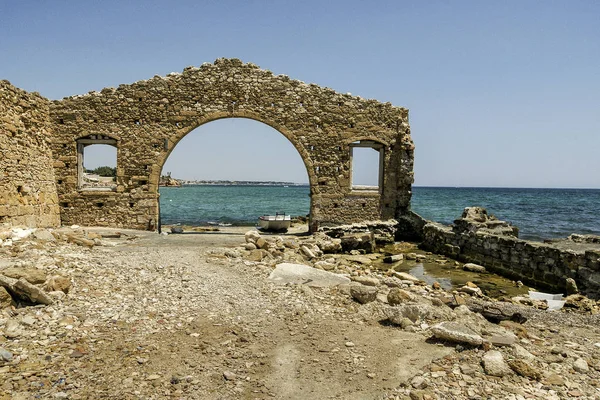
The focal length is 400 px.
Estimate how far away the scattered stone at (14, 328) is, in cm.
491.8
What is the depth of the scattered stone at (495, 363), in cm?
448.0
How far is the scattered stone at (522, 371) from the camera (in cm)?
446.1
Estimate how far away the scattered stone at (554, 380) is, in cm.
435.9
